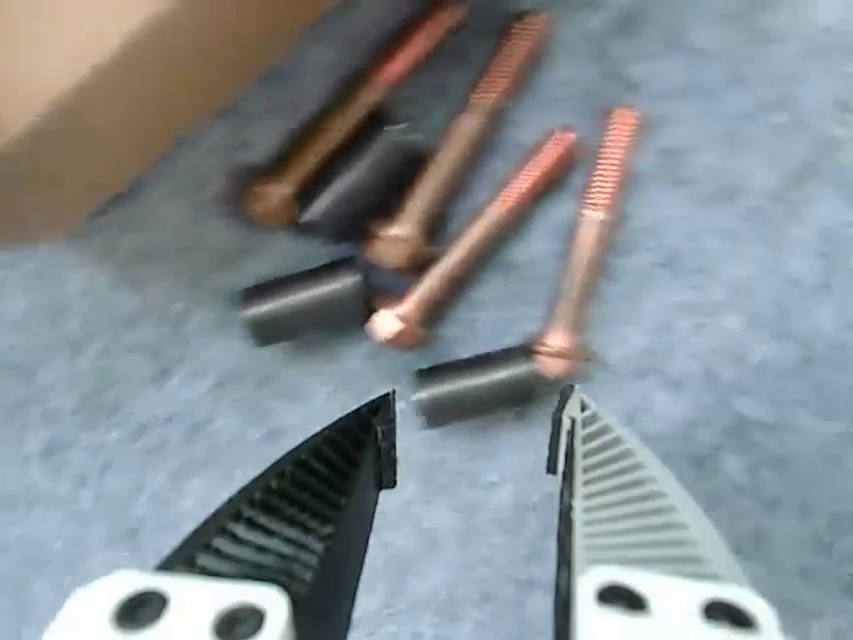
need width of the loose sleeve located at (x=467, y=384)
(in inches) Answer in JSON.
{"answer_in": 0.7}
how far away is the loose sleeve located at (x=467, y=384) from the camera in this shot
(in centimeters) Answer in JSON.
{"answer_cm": 17.2}
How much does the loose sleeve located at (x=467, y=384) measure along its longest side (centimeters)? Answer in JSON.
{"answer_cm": 3.6}
